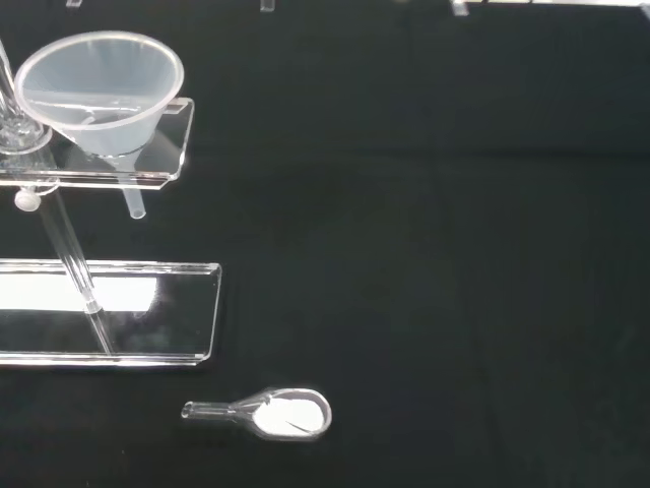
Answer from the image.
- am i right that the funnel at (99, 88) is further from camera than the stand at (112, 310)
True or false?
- false
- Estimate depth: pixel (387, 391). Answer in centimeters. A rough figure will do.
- 47 centimeters
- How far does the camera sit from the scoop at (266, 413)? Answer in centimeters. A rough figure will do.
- 45 centimeters
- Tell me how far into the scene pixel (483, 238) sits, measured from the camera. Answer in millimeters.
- 585 millimeters
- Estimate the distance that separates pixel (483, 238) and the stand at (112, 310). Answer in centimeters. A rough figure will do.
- 34 centimeters
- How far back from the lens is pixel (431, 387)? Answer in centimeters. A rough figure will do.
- 48 centimeters
